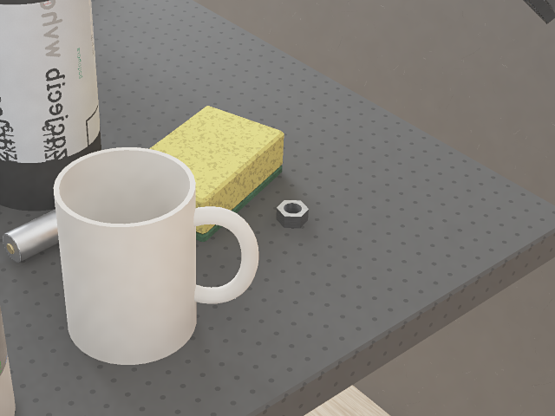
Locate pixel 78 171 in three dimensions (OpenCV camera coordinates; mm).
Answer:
(-114, -21, 597)

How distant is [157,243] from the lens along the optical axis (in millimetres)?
559

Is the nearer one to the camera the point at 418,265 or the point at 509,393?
the point at 418,265

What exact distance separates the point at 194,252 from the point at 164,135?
0.228 meters

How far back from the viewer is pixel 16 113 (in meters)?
0.676

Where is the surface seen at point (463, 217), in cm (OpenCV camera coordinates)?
(13.2, 0.6, 73.6)

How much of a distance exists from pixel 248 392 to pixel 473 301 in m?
0.186

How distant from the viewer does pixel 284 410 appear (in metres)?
0.598

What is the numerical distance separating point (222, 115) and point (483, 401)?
32.78 inches

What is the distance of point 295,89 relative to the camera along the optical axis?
0.876 m

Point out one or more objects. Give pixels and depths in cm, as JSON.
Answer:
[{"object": "mug", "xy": [140, 263], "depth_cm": 56.2}]

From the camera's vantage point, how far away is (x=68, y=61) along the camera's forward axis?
0.670m

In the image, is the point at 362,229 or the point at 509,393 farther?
the point at 509,393

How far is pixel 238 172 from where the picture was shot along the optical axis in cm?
71.1

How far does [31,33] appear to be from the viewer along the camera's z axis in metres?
0.645

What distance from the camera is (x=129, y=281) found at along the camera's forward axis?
568 mm

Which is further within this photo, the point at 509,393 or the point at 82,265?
the point at 509,393

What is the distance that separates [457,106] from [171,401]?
0.792 m
